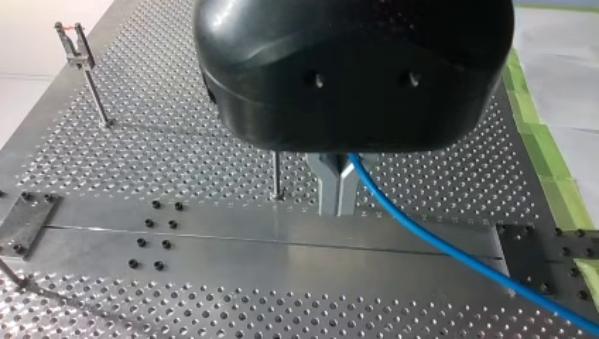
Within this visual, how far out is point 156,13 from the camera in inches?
35.78

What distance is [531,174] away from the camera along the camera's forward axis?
0.632 meters

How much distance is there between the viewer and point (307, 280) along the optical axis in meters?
0.506

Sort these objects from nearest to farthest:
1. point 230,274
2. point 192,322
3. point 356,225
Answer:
point 192,322 → point 230,274 → point 356,225

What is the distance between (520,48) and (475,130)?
1.001 feet

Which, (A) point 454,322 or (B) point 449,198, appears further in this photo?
(B) point 449,198

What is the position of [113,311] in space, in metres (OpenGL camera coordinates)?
(-0.207, -0.145, -0.472)

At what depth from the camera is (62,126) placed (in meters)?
0.667

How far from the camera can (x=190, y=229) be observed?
549mm

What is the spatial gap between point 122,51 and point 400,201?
58.7 cm

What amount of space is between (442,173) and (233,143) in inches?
12.37

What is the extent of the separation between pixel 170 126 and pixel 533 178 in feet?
1.808

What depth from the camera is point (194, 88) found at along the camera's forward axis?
741mm

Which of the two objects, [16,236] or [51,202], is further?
[51,202]

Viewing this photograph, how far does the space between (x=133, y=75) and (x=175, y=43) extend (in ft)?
0.401

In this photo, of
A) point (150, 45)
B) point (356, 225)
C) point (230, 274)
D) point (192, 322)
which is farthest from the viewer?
point (150, 45)

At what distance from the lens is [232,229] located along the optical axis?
550 millimetres

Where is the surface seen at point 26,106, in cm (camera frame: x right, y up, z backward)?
(-48.6, 12.7, -75.7)

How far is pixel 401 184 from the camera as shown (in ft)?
2.002

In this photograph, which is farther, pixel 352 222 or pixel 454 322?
pixel 352 222

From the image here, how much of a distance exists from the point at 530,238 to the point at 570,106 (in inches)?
13.02

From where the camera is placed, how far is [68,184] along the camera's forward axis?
23.21 inches

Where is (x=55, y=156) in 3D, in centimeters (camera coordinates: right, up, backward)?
(-35.8, 3.3, -62.5)
